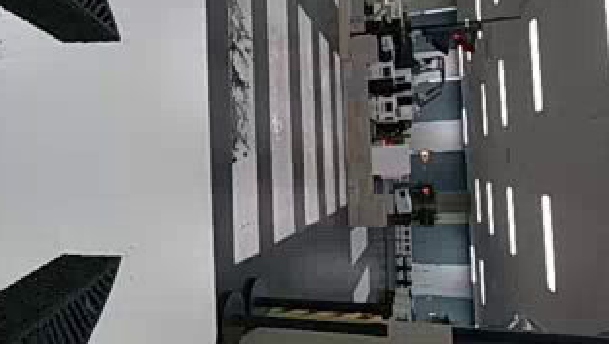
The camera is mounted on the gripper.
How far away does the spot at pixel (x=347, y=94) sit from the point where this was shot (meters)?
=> The camera is 6.894 meters from the spot at pixel (x=347, y=94).
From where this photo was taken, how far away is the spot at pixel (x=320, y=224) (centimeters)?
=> About 479.0 centimeters from the camera.
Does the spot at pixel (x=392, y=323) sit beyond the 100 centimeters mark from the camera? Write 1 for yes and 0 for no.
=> 1
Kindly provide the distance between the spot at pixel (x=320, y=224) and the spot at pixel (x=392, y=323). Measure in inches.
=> Looks like 79.3 inches.
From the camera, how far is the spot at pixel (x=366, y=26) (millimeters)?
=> About 6887 millimeters.
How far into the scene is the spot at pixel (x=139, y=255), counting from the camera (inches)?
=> Estimated at 20.5 inches.
